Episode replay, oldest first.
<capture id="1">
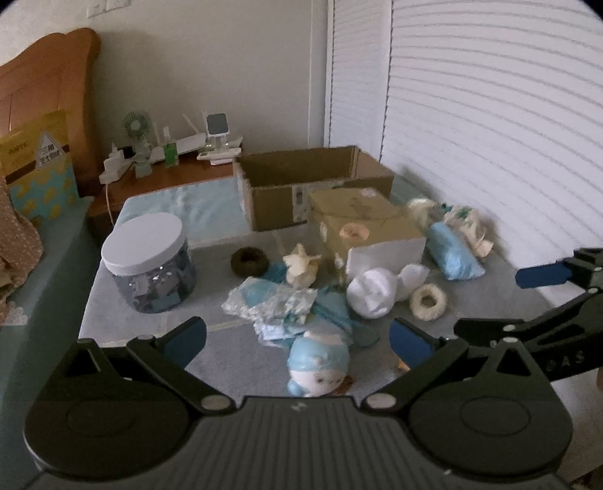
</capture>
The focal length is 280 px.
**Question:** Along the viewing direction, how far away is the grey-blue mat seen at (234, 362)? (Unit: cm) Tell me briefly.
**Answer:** Looks like 23 centimetres.

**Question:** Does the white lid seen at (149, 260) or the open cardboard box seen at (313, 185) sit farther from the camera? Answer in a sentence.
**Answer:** The open cardboard box sits farther back.

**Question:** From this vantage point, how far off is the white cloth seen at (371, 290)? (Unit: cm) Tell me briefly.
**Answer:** About 26 centimetres from the camera.

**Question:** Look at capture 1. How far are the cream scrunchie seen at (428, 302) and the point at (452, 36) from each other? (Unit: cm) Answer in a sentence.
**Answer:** I'd say 45 centimetres.

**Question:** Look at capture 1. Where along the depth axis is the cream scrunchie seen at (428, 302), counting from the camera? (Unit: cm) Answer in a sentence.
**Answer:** That's 28 centimetres.

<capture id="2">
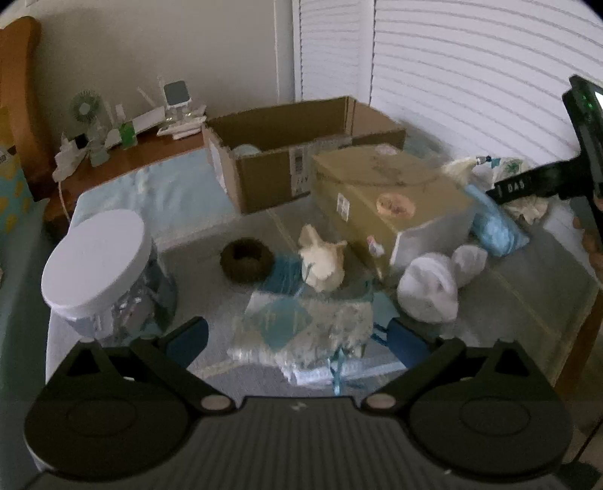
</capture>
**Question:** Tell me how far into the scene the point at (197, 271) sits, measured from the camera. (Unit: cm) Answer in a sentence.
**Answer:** Its depth is about 24 centimetres.

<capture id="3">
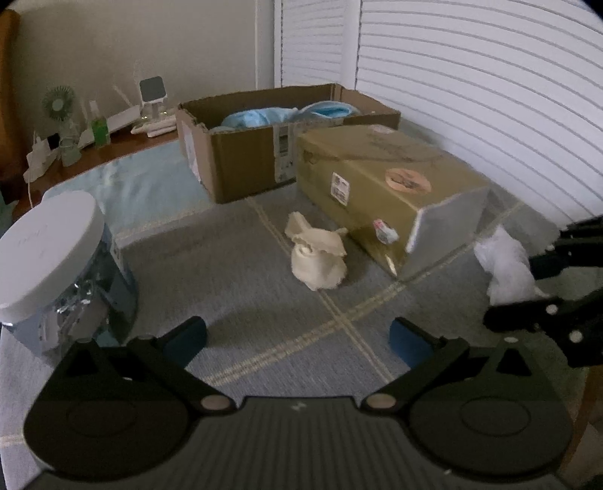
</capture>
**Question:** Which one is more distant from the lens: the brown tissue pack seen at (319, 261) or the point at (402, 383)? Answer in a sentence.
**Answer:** The brown tissue pack seen at (319, 261) is more distant.

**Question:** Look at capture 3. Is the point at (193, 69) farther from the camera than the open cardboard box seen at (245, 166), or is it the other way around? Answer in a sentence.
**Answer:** It's the point at (193, 69).

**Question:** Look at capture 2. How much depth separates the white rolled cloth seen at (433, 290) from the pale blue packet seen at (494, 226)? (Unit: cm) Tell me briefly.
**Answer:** Close to 5 centimetres.

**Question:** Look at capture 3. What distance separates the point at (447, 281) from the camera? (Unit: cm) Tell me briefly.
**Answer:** Somewhere near 18 centimetres.

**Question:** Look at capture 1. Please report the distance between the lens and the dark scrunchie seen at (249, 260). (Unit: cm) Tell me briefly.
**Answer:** 34 centimetres, roughly.

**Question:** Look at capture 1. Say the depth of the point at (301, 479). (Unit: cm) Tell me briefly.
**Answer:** 4 centimetres, roughly.

